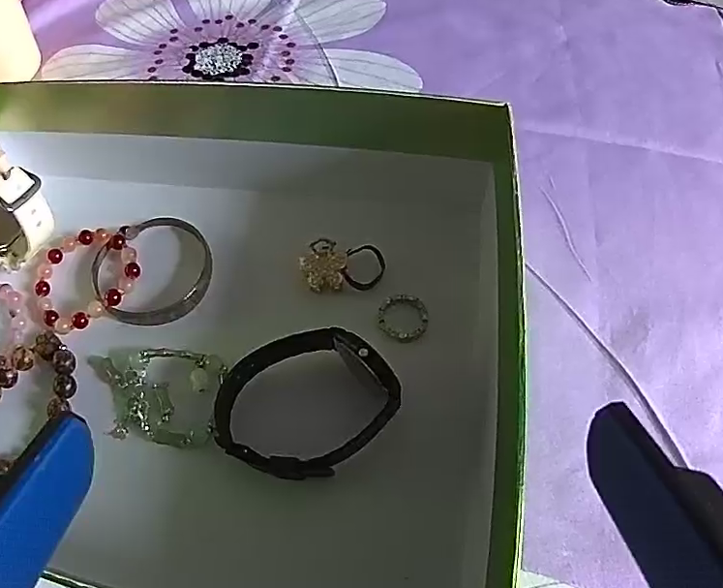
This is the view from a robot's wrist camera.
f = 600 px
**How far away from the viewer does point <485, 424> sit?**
238 mm

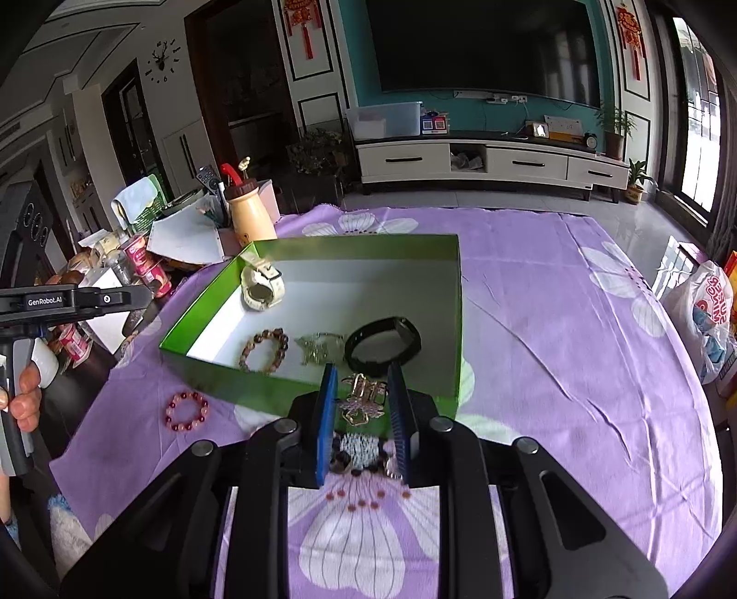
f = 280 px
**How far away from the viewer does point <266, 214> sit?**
460 mm

